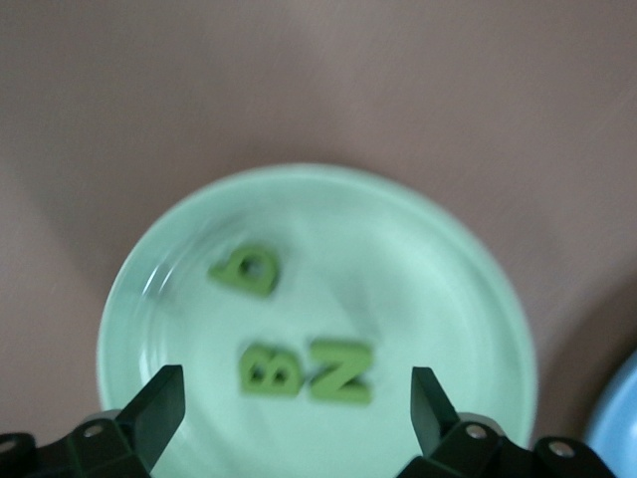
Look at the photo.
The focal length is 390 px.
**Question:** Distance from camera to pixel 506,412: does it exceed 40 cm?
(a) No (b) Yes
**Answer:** a

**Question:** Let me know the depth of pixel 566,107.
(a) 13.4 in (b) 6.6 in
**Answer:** b

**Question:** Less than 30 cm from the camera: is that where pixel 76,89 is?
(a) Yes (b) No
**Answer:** a

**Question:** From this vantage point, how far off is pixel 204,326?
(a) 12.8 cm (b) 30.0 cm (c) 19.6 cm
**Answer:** c

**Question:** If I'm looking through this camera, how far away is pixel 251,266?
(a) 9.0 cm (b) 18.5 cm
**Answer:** b

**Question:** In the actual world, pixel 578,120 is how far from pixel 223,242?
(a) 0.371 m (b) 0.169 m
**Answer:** b

